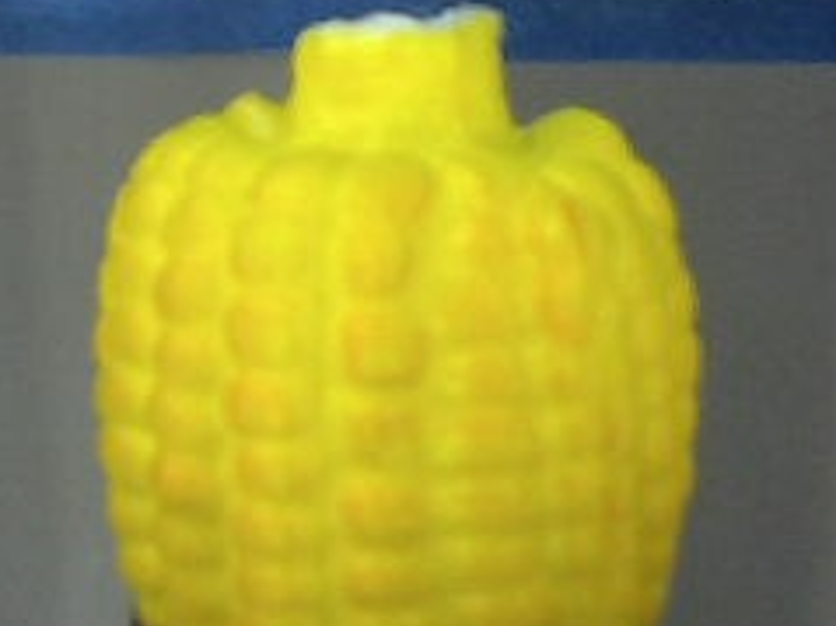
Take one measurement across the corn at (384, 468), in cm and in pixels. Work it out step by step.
Physical size ≈ 4.9 cm
Opposite edges: (106, 468), (690, 468)
Apparent size = 690 − 106 = 584 px
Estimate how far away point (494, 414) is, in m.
0.123
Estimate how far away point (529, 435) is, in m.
0.124
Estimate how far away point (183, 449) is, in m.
0.131
